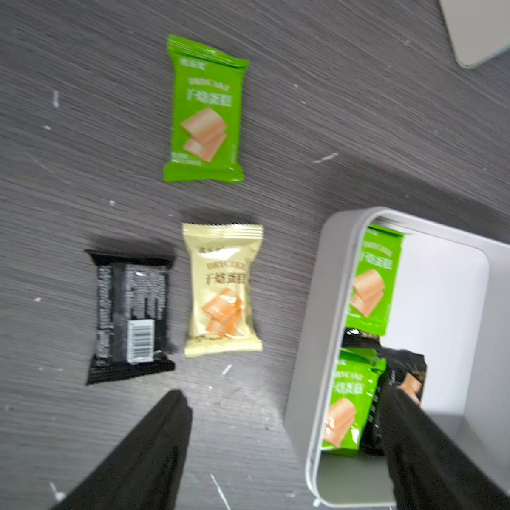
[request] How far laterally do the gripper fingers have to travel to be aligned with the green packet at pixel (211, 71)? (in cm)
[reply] 4.3 cm to the left to line up with the green packet at pixel (211, 71).
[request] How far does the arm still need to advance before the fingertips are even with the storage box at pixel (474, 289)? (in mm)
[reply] Approximately 166 mm.
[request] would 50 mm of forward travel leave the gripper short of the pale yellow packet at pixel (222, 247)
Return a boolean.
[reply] true
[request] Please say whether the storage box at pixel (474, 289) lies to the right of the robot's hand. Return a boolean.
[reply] true
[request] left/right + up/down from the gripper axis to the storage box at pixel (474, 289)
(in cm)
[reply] To line the gripper up with the storage box at pixel (474, 289) in its own frame, it should move 19.3 cm to the right and 6.9 cm down.
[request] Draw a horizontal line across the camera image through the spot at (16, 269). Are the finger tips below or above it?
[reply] In the camera image, the finger tips are below the spot at (16, 269).
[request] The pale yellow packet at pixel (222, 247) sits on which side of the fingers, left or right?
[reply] Looks like left.
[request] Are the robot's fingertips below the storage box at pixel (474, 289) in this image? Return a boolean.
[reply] True.
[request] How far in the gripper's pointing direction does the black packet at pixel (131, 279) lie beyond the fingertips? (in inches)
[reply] 3.7 in ahead.
